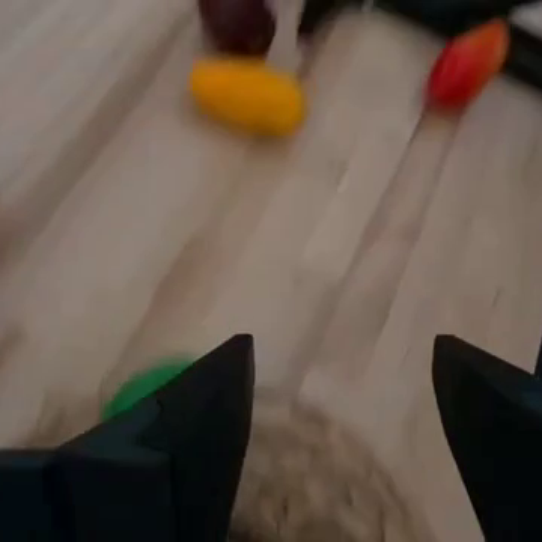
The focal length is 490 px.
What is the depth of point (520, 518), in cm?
7.3
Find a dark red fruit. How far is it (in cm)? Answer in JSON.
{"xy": [232, 27], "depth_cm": 46.4}
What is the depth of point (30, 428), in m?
0.349
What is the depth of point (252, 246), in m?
0.440
